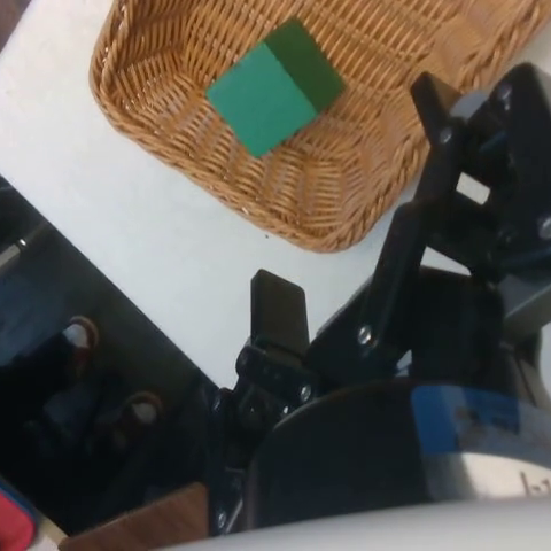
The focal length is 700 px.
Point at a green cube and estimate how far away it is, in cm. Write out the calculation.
Position in the image: (273, 88)
Opposite edges: (228, 126), (321, 53)
Size in pixels = sqrt((321 - 228)^2 + (126 - 53)^2) = 118 px
Real size ≈ 6.8 cm
Depth = focal length * real size / size in pixels = 700 * 6.8 / 118 = 40.3 cm
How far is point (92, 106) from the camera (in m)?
0.521
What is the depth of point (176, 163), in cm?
44.1
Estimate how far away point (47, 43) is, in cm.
50.4
